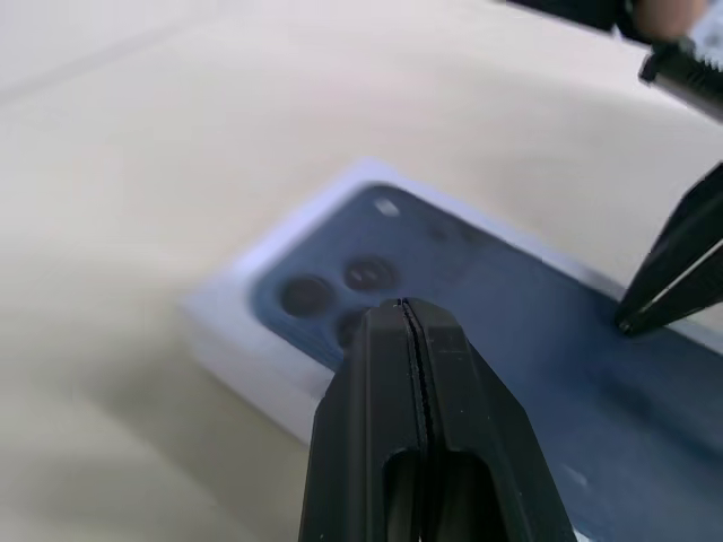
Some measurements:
- Estimate depth: the surface at column 385, row 318.
- 0.082 metres
- Quick one: depth of the surface at column 281, row 387?
- 0.103 metres
- Determine whether the surface at column 331, row 341 is positioned farther from the camera than the surface at column 381, row 330.
- yes
